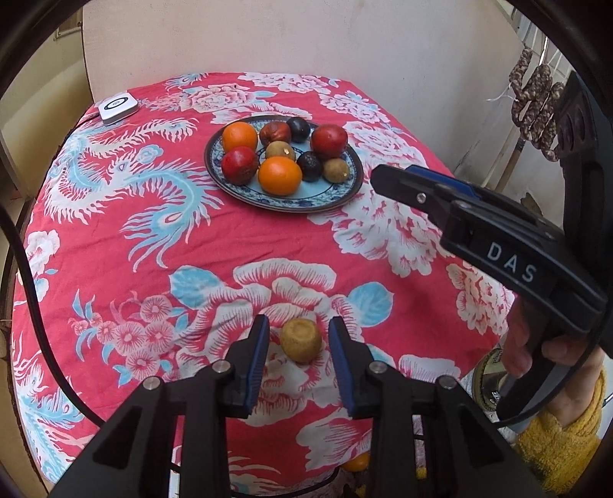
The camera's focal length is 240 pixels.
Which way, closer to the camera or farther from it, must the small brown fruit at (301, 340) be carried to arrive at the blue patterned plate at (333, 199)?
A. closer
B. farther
B.
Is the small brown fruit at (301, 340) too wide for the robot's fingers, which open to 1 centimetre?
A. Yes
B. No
A.
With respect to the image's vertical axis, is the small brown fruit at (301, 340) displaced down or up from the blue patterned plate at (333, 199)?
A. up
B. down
B.
